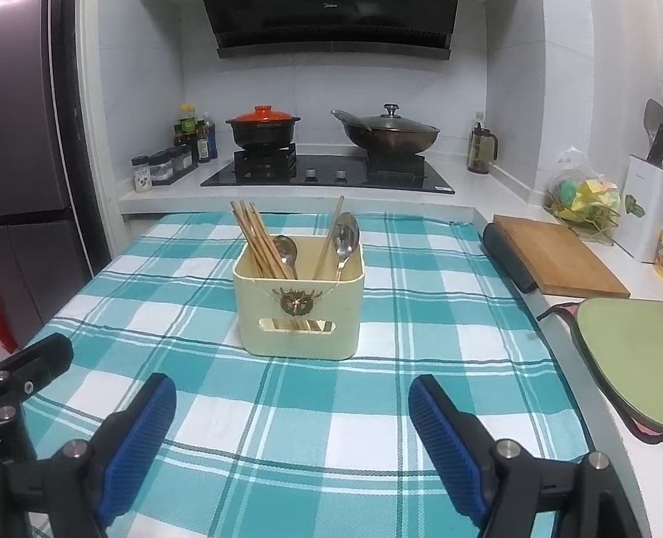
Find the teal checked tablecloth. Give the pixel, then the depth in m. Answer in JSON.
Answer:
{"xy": [439, 319], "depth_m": 0.539}

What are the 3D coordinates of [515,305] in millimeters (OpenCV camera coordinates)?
(342, 63, 579)

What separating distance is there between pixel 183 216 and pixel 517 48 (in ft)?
3.93

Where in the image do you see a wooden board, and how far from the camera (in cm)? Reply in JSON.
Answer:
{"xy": [555, 254], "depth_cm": 58.9}

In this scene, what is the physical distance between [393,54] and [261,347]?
48.80 inches

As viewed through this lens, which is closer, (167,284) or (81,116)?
(167,284)

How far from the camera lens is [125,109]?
2.866 ft

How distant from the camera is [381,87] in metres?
1.24

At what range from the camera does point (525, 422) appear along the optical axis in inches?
14.04

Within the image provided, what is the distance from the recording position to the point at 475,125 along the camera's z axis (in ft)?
4.02

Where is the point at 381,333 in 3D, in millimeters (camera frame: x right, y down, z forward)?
(75, 95, 511)

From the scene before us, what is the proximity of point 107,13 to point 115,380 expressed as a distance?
1022mm

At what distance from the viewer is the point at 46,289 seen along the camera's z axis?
1039 millimetres

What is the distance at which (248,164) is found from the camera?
1.08 metres

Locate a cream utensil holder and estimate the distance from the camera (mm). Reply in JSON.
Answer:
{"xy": [299, 310], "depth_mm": 414}

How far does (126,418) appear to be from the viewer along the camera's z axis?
84 millimetres

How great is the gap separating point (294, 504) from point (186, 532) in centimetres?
10.8

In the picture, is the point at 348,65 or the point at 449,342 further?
the point at 348,65

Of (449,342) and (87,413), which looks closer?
(87,413)

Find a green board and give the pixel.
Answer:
(654, 361)

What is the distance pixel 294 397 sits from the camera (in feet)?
1.32
